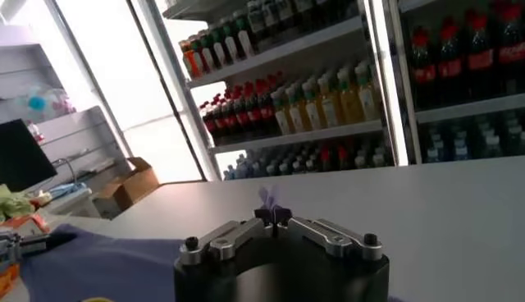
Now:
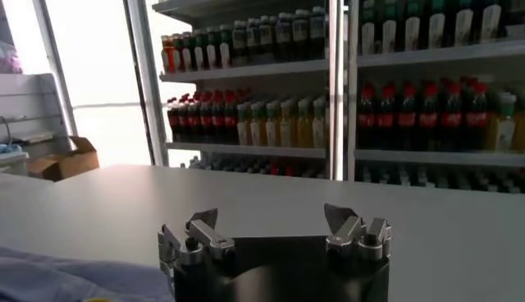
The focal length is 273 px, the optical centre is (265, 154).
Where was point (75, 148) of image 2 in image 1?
[133, 167]
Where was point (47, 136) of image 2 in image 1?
[109, 162]
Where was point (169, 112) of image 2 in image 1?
[204, 117]
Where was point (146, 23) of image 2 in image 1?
[164, 32]
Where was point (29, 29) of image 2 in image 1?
[71, 70]
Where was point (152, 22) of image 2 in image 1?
[170, 30]
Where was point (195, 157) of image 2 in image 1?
[241, 155]
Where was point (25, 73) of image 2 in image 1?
[78, 111]
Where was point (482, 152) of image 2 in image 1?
out of view
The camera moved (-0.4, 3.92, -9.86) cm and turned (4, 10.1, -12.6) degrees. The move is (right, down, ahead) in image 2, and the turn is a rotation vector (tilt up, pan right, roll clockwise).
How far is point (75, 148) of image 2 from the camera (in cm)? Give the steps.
Match in image 1: (133, 167)
Lens distortion: small
Corrected for the turn = (133, 167) rotated by (-4, -10.1, 12.6) degrees = (66, 150)
Disparity in x = 66 - 75 = -9 px, too small to triangulate
Depth by eye ≈ 292.1 cm
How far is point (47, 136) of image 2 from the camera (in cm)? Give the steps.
Match in image 1: (109, 162)
Lens distortion: small
Corrected for the turn = (109, 162) rotated by (-4, -10.1, 12.6) degrees = (38, 139)
Disparity in x = 38 - 47 = -9 px, too small to triangulate
Depth by eye ≈ 279.6 cm
